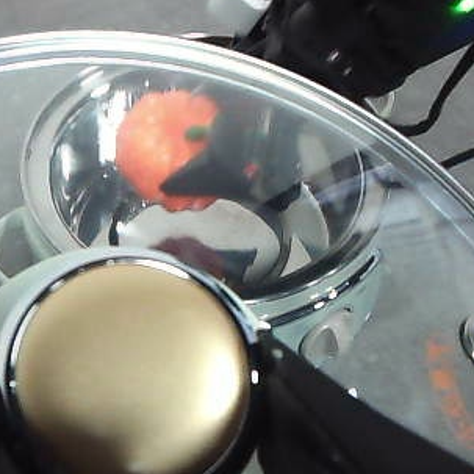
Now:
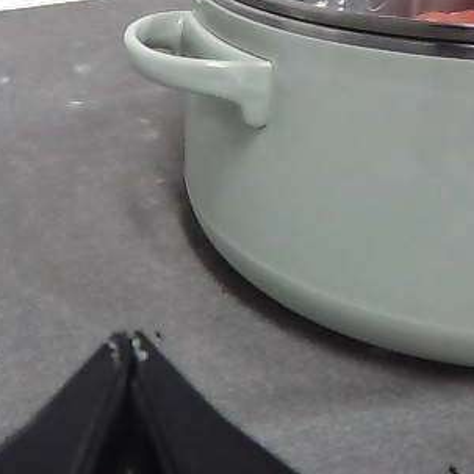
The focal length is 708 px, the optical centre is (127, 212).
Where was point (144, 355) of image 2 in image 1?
on the gripper
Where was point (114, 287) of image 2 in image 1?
hidden
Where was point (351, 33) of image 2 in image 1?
hidden
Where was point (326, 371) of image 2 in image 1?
hidden
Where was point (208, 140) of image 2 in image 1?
hidden
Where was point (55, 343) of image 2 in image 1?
out of view
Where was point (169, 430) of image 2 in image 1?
on the gripper
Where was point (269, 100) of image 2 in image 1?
hidden
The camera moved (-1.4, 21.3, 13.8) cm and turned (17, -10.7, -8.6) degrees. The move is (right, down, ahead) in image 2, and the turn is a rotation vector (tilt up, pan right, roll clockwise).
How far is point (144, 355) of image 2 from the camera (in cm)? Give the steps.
Match in image 1: it moves with the camera, so can't triangulate
Depth ≈ 11.9 cm
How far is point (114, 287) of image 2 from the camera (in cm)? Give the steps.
Match in image 1: hidden, so can't triangulate
Depth ≈ 34.2 cm
